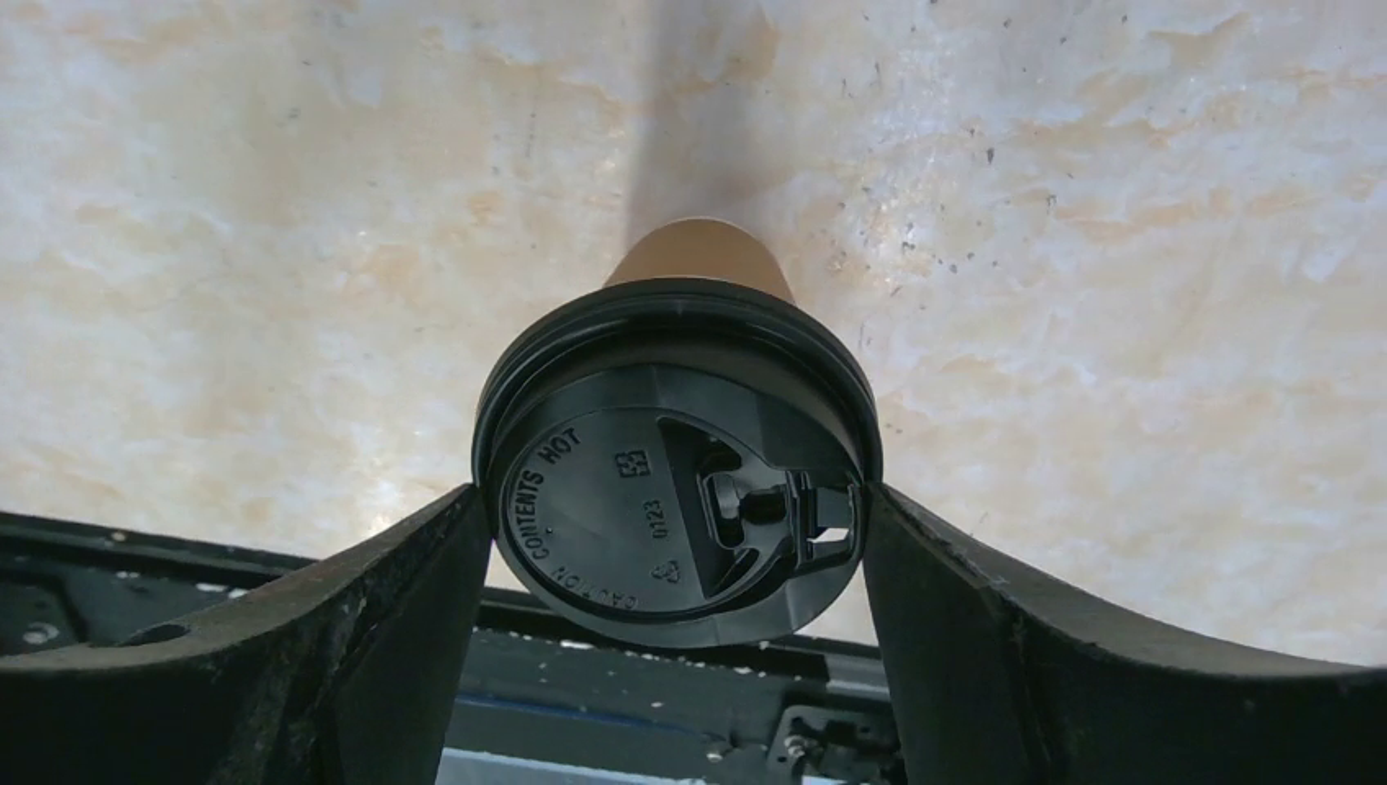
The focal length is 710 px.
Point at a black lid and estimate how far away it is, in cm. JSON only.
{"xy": [676, 450], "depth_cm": 13.0}
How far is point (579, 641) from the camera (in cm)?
39.8
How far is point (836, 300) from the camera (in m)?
0.277
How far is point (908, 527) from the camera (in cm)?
11.8
